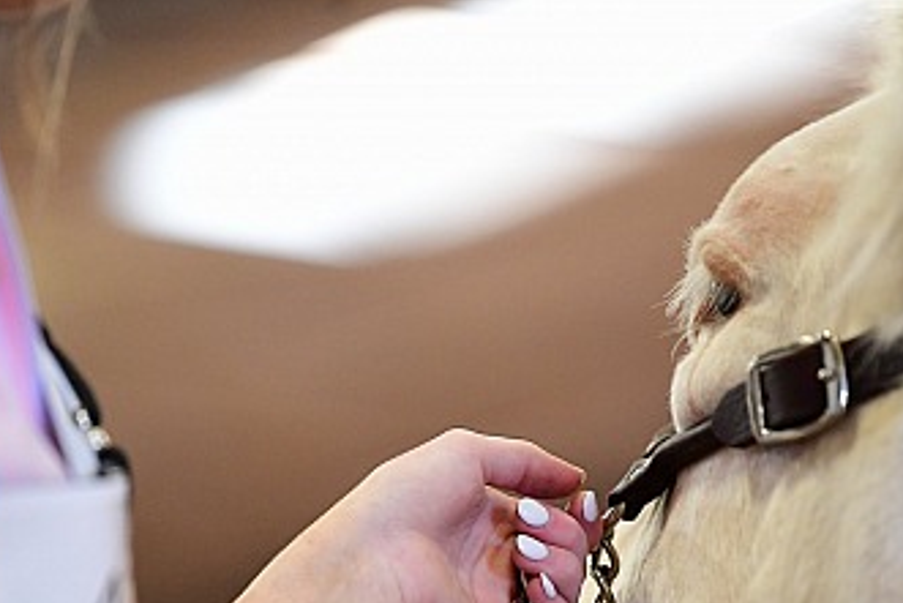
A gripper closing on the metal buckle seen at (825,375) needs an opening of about 4cm.
